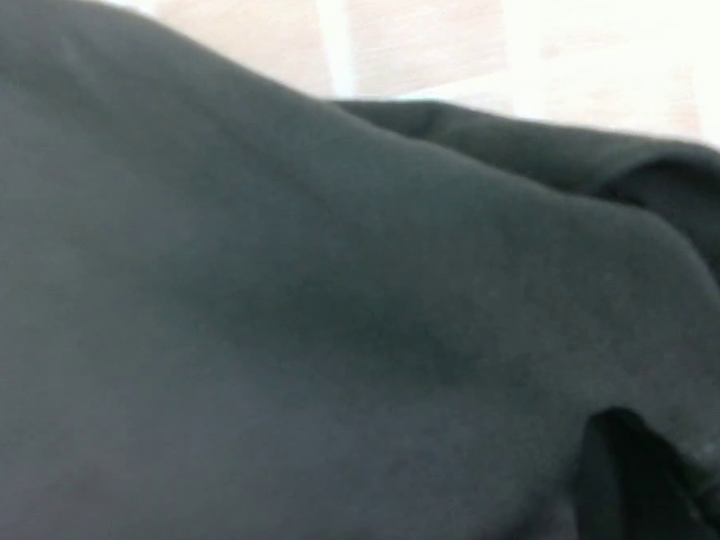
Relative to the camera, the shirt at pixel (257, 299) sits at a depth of 17.1 cm.
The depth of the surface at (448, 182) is 15.5 cm.
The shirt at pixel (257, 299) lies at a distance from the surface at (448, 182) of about 5.2 cm.
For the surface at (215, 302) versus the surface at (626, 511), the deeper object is the surface at (215, 302).
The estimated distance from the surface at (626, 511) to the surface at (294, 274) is 9.8 cm.
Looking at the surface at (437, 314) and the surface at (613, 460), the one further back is the surface at (437, 314).
